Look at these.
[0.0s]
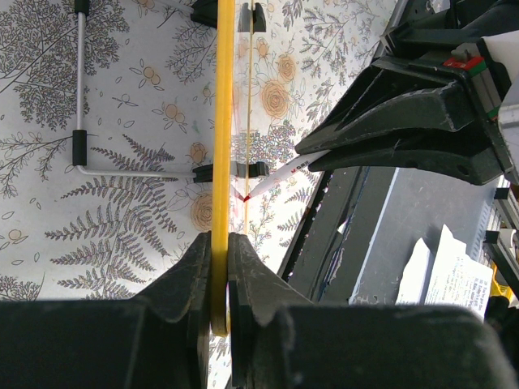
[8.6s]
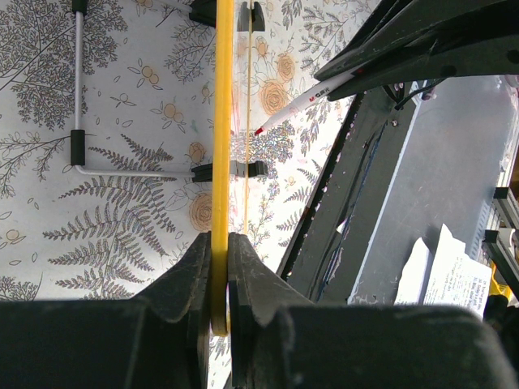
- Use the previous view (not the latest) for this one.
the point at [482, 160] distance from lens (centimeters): 17.8
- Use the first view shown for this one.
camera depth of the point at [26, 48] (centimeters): 22.8
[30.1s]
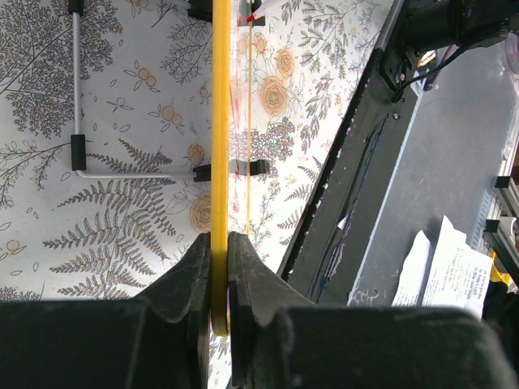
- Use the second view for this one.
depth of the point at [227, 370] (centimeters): 34.6
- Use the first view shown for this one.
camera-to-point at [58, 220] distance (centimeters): 24.2
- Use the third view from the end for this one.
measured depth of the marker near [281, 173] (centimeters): 26.9
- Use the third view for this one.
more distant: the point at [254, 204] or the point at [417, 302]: point at [417, 302]
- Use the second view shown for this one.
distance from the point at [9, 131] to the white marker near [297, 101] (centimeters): 20.0
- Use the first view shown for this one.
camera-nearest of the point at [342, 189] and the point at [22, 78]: point at [22, 78]
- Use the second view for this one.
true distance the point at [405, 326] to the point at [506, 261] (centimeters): 96.0
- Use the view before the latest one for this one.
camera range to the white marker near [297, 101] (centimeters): 24.8
